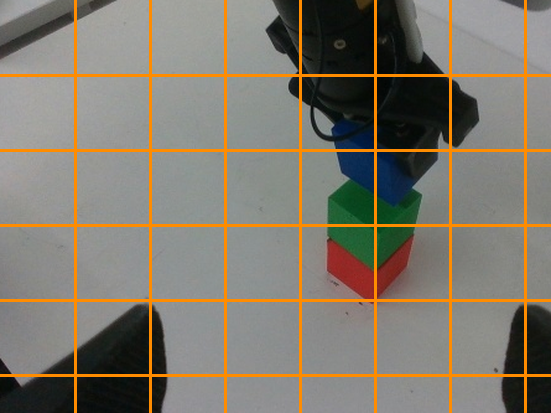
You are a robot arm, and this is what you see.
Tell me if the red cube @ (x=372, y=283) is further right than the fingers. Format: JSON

{"answer": true}

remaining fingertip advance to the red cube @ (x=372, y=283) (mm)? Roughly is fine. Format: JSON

{"answer_mm": 302}

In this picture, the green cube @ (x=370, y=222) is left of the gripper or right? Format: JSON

{"answer": "right"}

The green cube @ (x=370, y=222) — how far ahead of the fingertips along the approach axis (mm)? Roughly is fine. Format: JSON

{"answer_mm": 267}

